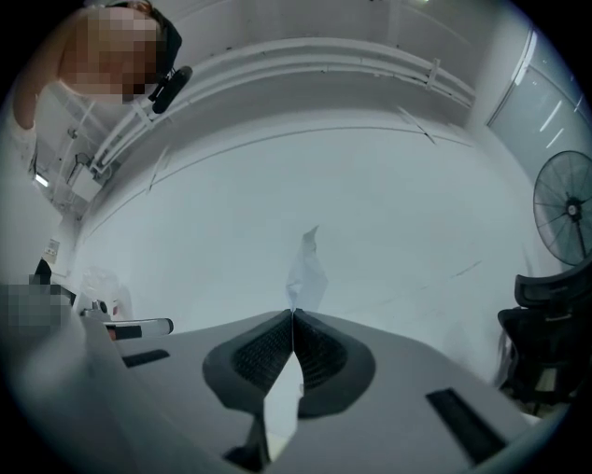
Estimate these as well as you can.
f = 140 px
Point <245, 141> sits 0.856 m from the camera.
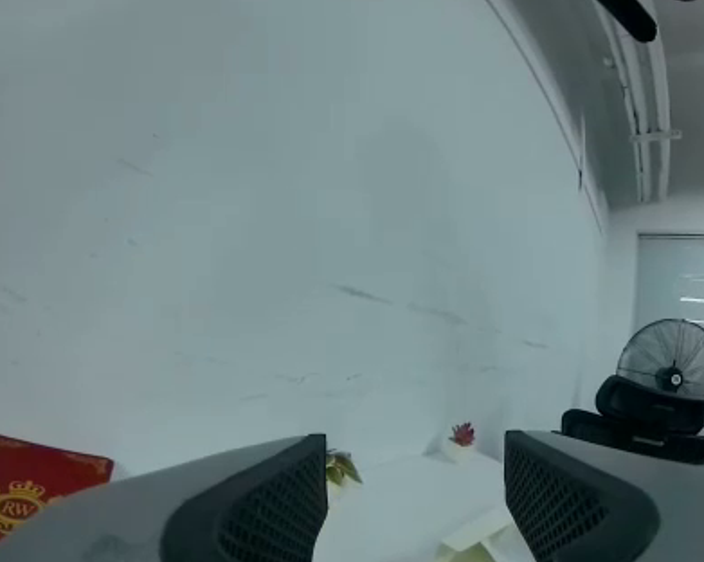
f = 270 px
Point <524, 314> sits 0.750 m from the camera.
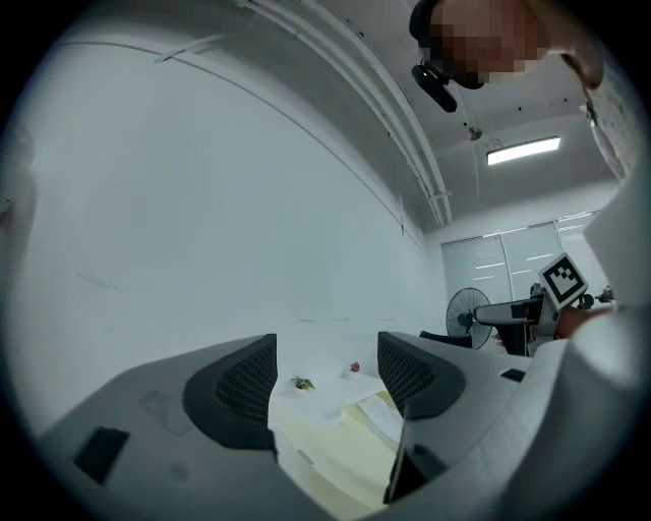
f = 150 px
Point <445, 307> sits 2.103 m from the camera.
